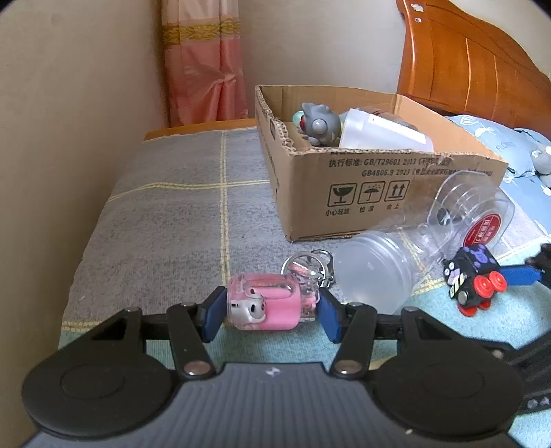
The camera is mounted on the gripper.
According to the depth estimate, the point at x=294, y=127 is 34.2 centimetres from the camera.
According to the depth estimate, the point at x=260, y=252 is 19.0 centimetres from the camera.
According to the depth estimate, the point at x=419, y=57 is 71.2 centimetres from the camera.
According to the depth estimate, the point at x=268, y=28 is 75.4 centimetres from the camera.
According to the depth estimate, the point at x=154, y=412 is 4.2 centimetres from the camera.
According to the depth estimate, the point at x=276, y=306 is 12.6 centimetres from the camera.
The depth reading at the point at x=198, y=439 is 3.6 centimetres.
